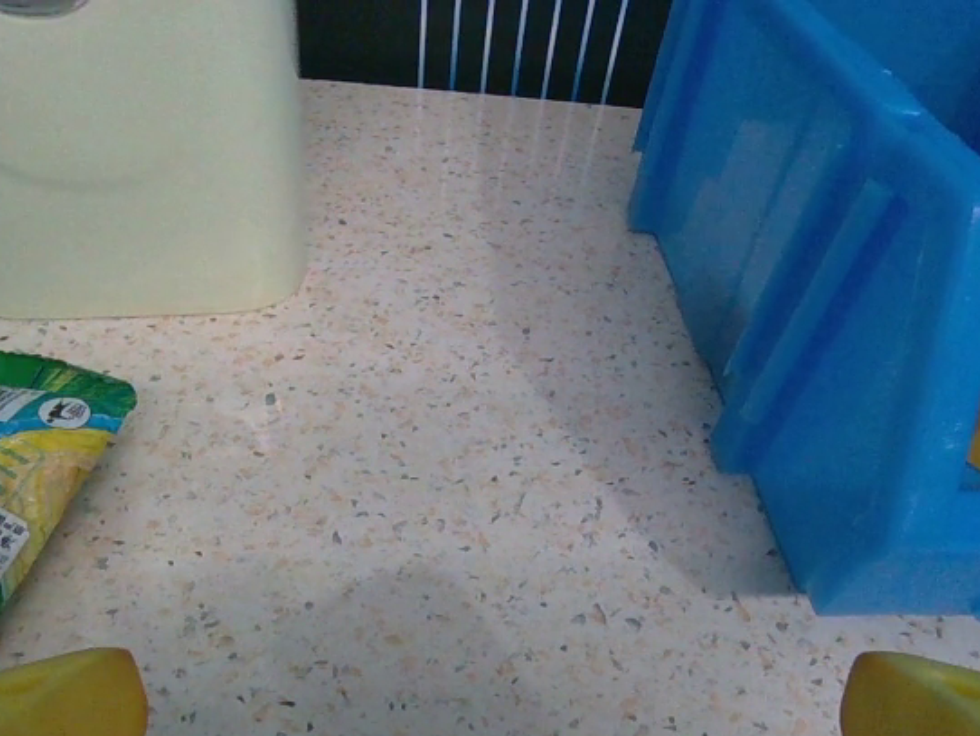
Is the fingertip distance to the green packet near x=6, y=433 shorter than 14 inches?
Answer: Yep
